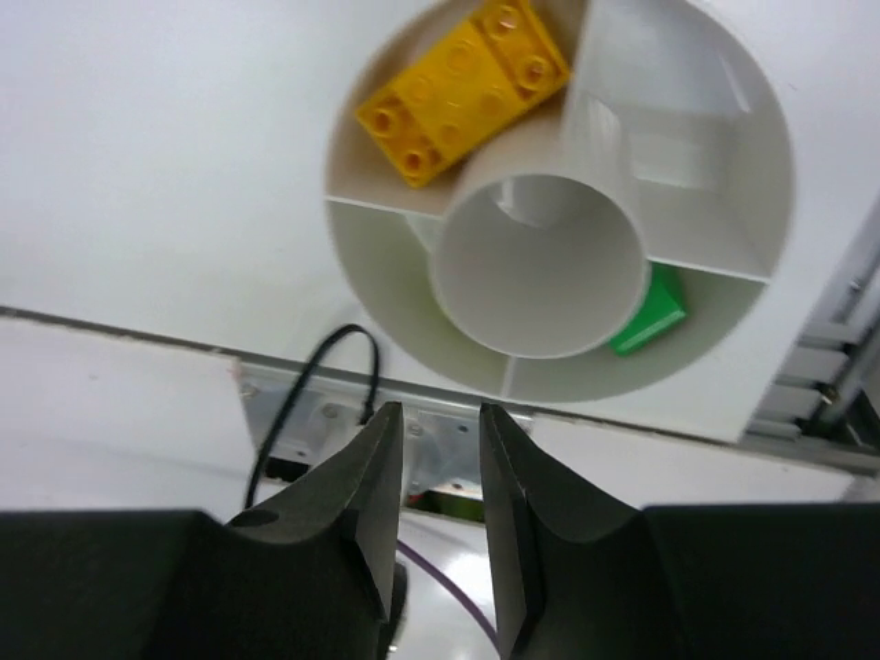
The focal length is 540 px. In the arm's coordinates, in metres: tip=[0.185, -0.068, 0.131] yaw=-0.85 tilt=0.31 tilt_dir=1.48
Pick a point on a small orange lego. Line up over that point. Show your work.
Small orange lego: at (499, 65)
Spot straight below the gripper: (462, 342)
Offset right in the picture ≈ 0.004 m
Offset up in the picture ≈ 0.075 m
Picture right, in the arm's axes = (cos(yaw), sin(yaw)) = (cos(-0.85), sin(-0.85)) = (0.660, -0.751)
Picture up, in the arm's axes = (-sin(yaw), cos(yaw)) = (0.751, 0.660)
Move = offset right × picture right + offset up × picture up = 0.004 × (0.660, -0.751) + 0.075 × (0.751, 0.660) = (0.059, 0.046) m
Goal = tip + move = (0.185, -0.068) + (0.059, 0.046) = (0.244, -0.022) m
Distance to move = √(0.059² + 0.046²) = 0.075 m
Already lined up (within 0.02 m)? 0.075 ≥ 0.02, so no
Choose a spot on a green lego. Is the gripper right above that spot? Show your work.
Green lego: at (662, 312)
Spot straight below the gripper: (462, 342)
Offset right in the picture ≈ 0.069 m
Offset up in the picture ≈ -0.010 m (measured in the arm's xy plane; from this camera angle, the point appears above the landing spot)
Picture right, in the arm's axes = (cos(yaw), sin(yaw)) = (cos(-0.85), sin(-0.85)) = (0.660, -0.751)
Picture up, in the arm's axes = (-sin(yaw), cos(yaw)) = (0.751, 0.660)
Move = offset right × picture right + offset up × picture up = 0.069 × (0.660, -0.751) + (-0.010) × (0.751, 0.660) = (0.038, -0.058) m
Goal = tip + move = (0.185, -0.068) + (0.038, -0.058) = (0.223, -0.126) m
Distance to move = √(0.038² + (-0.058)²) = 0.069 m
Lined up (within 0.02 m)? 0.069 ≥ 0.02, so no
